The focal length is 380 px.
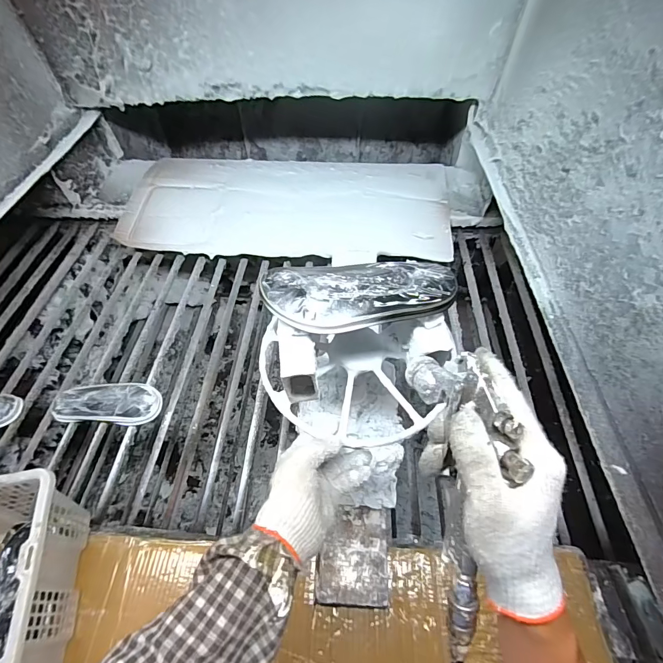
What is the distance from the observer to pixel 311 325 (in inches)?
17.07

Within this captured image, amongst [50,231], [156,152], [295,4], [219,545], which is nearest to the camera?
[219,545]

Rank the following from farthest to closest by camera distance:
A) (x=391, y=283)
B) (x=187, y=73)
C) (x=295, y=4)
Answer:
(x=187, y=73), (x=295, y=4), (x=391, y=283)

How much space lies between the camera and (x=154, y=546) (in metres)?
0.62

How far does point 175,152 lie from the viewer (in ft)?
5.69

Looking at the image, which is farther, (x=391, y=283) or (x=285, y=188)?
(x=285, y=188)

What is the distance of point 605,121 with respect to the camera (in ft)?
2.02

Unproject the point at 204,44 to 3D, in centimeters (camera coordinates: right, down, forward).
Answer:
(-34.8, -78.3, 102.8)

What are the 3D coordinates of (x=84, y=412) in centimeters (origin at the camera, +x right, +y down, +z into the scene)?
(-51.8, 16.9, 79.0)

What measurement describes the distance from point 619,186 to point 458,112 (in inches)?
43.80

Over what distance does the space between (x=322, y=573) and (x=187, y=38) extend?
1297 millimetres

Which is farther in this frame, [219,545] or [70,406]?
[70,406]

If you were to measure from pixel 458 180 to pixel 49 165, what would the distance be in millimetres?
1220

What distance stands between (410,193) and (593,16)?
56.7cm

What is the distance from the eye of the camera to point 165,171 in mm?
1265

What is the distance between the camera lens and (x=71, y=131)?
3.755ft

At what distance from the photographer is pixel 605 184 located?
61.1cm

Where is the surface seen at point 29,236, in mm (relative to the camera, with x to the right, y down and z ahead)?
(-972, -305, 1212)

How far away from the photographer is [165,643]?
0.31 meters

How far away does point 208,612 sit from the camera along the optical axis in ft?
1.09

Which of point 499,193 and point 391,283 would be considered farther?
point 499,193

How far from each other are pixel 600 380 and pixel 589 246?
0.748ft

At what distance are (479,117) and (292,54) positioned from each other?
568 millimetres
